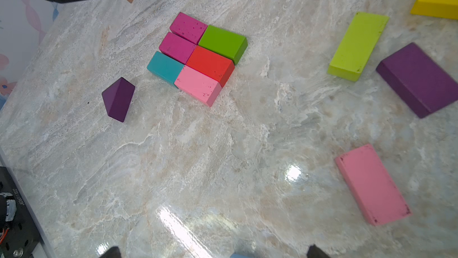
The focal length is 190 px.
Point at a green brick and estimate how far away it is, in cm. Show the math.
Location: (351, 56)
Edges: (343, 37), (371, 51)
Size in the image = sqrt((371 - 343)**2 + (51 - 37)**2) = 31 px
Real size ~ 3.0 cm
Distance = focal length * real size / size in the image = 190 * 3.0 / 31 = 18.4 cm
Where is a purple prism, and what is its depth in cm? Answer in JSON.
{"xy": [423, 84], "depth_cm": 16.4}
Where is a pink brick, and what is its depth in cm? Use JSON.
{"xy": [383, 206], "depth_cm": 15.6}
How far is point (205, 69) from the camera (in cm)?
24.6
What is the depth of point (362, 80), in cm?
19.4
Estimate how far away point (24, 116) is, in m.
0.396
